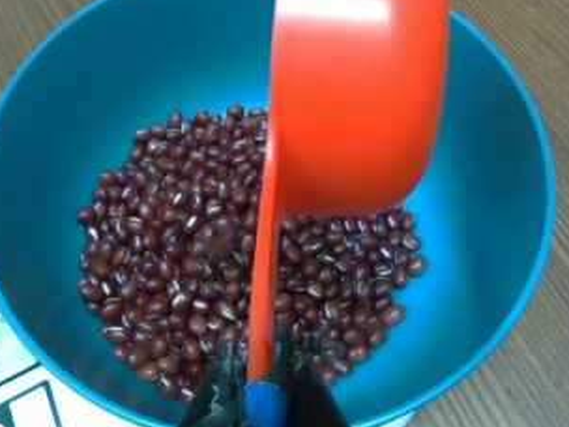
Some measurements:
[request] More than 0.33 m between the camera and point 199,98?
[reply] nope
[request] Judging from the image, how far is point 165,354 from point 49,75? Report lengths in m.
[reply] 0.099 m
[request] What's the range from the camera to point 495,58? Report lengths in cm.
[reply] 19.2 cm
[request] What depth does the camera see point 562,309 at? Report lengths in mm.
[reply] 264 mm
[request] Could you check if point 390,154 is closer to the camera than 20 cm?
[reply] yep
